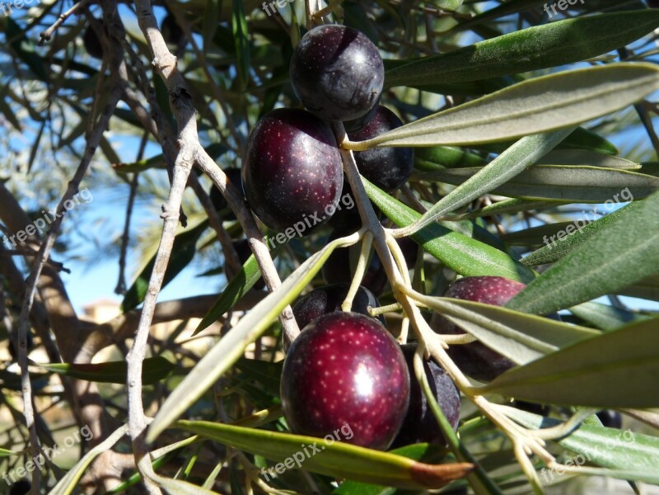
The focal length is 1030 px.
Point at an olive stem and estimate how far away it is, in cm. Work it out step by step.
Location: (358, 271)
Endpoints: (346, 310), (370, 233)
Apparent size = sqrt((370 - 346)^2 + (310 - 233)^2) = 81 px
Physical size: about 1.4 cm
Depth = focal length * physical size / apparent size = 1030 * 1.4 / 81 = 17.8 cm
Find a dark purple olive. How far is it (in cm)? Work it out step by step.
Location: (345, 380)
Endpoints: (307, 326), (390, 443)
Apparent size = sqrt((390 - 307)^2 + (443 - 326)^2) = 143 px
Physical size: about 2.2 cm
Depth = focal length * physical size / apparent size = 1030 * 2.2 / 143 = 15.8 cm
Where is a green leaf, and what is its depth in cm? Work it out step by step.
Location: (329, 455)
Endpoints: (176, 426), (470, 470)
Apparent size = sqrt((470 - 176)^2 + (470 - 426)^2) = 297 px
Physical size: about 4.2 cm
Depth = focal length * physical size / apparent size = 1030 * 4.2 / 297 = 14.6 cm
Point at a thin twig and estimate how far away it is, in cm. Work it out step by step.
Location: (128, 221)
Endpoints: (118, 292), (144, 134)
Apparent size = sqrt((144 - 118)^2 + (292 - 134)^2) = 160 px
Physical size: about 4.7 cm
Depth = focal length * physical size / apparent size = 1030 * 4.7 / 160 = 30.3 cm
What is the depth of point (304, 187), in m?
0.178
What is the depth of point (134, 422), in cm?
15.4
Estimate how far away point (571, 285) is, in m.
0.158
